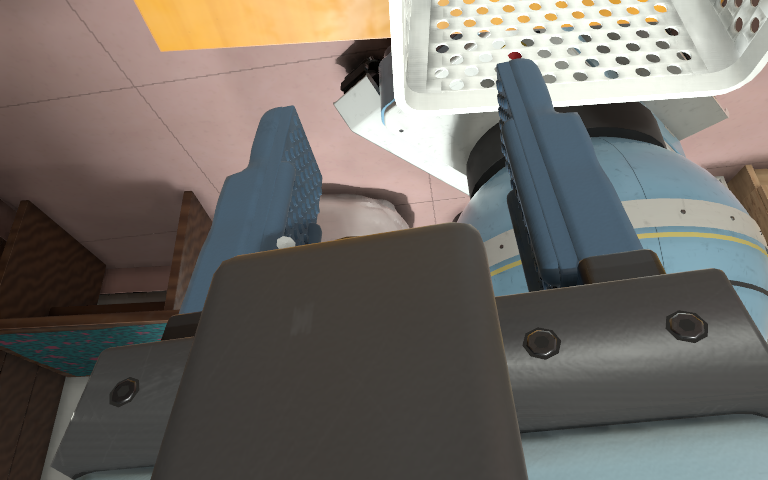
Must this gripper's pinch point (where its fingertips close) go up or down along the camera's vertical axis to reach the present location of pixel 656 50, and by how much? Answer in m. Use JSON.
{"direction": "up", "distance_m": 0.076}

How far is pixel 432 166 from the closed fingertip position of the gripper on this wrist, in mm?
1060

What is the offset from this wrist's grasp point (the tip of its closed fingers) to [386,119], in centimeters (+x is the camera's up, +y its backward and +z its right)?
(18.7, -79.8, -0.1)

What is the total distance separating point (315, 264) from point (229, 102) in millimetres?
1225

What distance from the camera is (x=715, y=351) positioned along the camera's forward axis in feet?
0.204

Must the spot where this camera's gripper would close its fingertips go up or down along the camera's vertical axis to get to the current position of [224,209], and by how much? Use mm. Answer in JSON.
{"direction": "down", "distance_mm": 27}

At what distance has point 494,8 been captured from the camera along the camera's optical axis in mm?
322

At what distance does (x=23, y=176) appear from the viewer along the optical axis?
1401mm

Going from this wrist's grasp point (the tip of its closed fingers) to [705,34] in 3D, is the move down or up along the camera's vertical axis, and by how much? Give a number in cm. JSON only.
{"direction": "up", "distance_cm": 8.5}

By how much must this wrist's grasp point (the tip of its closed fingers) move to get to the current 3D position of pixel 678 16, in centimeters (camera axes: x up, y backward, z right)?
(10.0, -15.7, 17.1)

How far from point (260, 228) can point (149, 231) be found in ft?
5.697

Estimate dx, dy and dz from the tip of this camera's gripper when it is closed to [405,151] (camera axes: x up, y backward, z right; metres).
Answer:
(0.161, -0.993, 0.042)

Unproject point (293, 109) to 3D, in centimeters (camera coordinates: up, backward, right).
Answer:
(3.7, -14.8, -2.6)

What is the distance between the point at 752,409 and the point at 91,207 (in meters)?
1.751

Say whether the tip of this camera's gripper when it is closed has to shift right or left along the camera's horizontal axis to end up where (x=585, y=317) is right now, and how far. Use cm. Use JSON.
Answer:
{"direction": "right", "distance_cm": 2.2}

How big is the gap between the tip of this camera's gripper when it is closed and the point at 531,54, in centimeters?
18.8

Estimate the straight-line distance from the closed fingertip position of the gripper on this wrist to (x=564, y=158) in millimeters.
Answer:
60

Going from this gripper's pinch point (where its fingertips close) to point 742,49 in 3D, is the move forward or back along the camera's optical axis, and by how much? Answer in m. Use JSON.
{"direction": "forward", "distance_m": 0.128}

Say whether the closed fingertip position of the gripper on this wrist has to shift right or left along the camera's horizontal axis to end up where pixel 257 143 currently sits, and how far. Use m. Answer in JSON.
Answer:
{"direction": "left", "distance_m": 0.039}

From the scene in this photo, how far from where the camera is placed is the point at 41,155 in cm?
132.6
